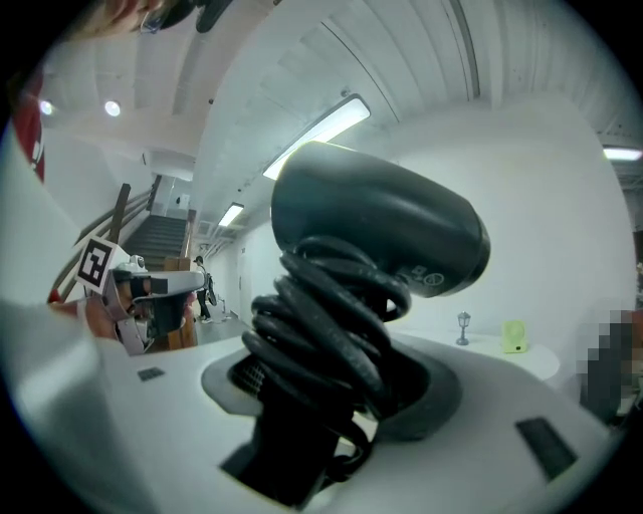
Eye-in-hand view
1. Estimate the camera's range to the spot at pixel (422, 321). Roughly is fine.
Maybe 0.9 m.
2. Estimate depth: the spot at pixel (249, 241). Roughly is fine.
Roughly 3.1 m.
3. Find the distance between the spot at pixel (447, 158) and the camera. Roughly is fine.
Depth: 0.8 m.
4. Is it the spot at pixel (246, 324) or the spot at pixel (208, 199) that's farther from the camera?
Probably the spot at pixel (246, 324).
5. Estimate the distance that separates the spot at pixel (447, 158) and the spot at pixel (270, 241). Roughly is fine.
roughly 2.5 m
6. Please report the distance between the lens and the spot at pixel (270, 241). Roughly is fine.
Close to 2.5 m.
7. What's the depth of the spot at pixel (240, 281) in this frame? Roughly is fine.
Its depth is about 3.3 m.
